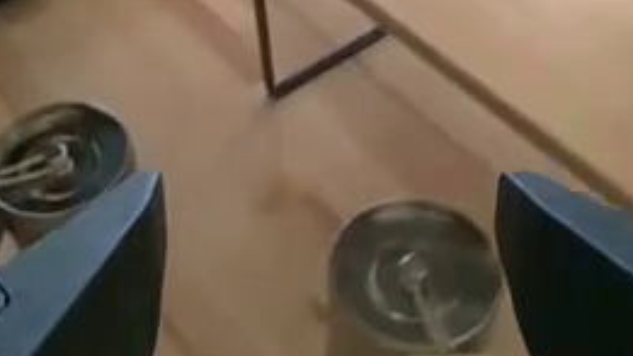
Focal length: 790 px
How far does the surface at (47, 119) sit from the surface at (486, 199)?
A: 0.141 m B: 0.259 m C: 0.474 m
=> B
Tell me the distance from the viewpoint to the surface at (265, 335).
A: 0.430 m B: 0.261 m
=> A
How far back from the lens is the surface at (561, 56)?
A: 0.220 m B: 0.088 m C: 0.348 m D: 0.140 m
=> C
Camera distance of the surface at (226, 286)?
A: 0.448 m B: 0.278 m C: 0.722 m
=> A
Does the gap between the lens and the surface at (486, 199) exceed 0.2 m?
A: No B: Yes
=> B
